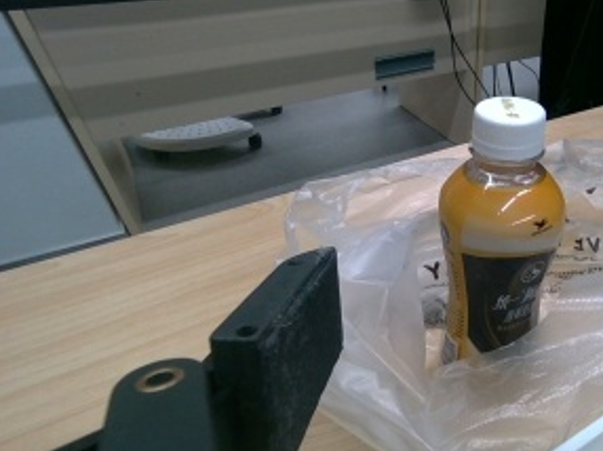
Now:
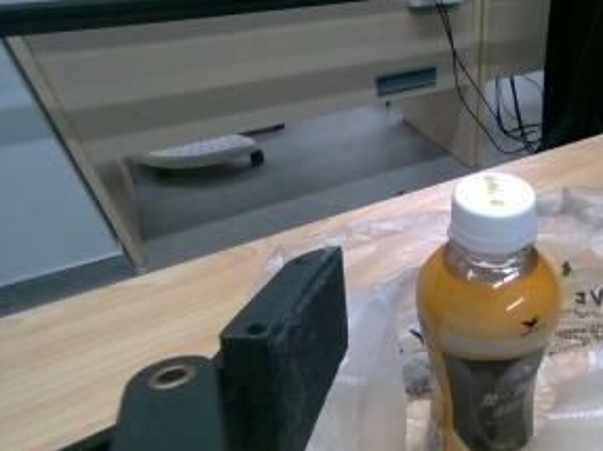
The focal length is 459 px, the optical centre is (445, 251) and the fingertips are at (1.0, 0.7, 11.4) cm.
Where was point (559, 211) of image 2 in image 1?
[560, 160]
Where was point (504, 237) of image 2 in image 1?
[519, 144]
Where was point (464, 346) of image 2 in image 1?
[482, 245]
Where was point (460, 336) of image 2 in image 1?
[478, 236]
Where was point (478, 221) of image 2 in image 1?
[498, 130]
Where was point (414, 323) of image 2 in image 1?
[427, 259]
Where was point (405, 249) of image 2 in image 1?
[419, 195]
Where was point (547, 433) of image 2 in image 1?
[552, 317]
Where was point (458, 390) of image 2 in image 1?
[474, 292]
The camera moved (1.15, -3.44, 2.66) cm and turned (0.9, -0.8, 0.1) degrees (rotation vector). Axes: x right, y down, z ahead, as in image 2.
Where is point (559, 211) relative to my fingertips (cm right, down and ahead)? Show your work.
In image 1: (560, 160)
Lens distortion: small
Corrected for the turn = (560, 160) rotated by (-0.9, 0.8, -0.1) degrees = (566, 167)
Parallax in y = 167 − 211 = -44 px
Pixels from centre = 167 − 251 = -84 px
Depth = (focal length × move down − pixels from centre × move ahead) ÷ parallax = (459 × (-3.44) − (-84) × 2.66) ÷ (-44) = (-1578.96 − (-223.44)) ÷ (-44) = -1355.52 ÷ (-44) = 30.8 cm
Right of the camera = (x − centre x) × depth ÷ focal length = (559 − 445) × 30.8 ÷ 459 = 7.6 cm
Down from the camera = (y − centre y) × depth ÷ focal length = (211 − 251) × 30.8 ÷ 459 = -2.7 cm
Offset = (right, down, depth) − fingertips = (7.6, -2.7, 30.8) − (1.0, 0.7, 11.4) = (6.6, -3.4, 19.4) cm
Between the fingers? no
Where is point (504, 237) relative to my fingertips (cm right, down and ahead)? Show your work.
In image 1: (519, 144)
Lens distortion: small
Corrected for the turn = (519, 144) rotated by (-0.9, 0.8, -0.1) degrees = (525, 151)
Parallax in y = 151 − 237 = -86 px
Pixels from centre = 151 − 251 = -100 px
Depth = (focal length × move down − pixels from centre × move ahead) ÷ parallax = (459 × (-3.44) − (-100) × 2.66) ÷ (-86) = (-1578.96 − (-266)) ÷ (-86) = -1312.96 ÷ (-86) = 15.3 cm
Right of the camera = (x − centre x) × depth ÷ focal length = (504 − 445) × 15.3 ÷ 459 = 2.0 cm
Down from the camera = (y − centre y) × depth ÷ focal length = (237 − 251) × 15.3 ÷ 459 = -0.5 cm
Offset = (right, down, depth) − fingertips = (2.0, -0.5, 15.3) − (1.0, 0.7, 11.4) = (1.0, -1.2, 3.9) cm
Between the fingers? no
